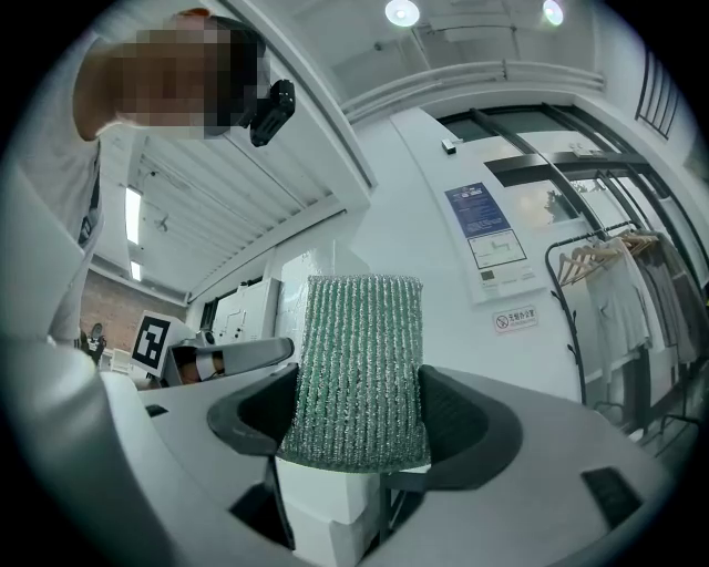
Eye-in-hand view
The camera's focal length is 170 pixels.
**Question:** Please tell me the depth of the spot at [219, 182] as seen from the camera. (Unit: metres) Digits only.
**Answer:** 1.291

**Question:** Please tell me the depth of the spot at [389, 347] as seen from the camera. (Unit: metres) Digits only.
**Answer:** 0.088

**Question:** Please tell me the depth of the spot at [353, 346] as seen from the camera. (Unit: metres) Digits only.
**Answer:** 0.088

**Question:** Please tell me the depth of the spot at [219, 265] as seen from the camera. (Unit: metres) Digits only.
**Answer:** 2.544

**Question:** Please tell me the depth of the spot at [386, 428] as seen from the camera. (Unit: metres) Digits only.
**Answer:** 0.068

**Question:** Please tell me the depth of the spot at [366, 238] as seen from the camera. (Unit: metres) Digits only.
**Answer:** 1.315

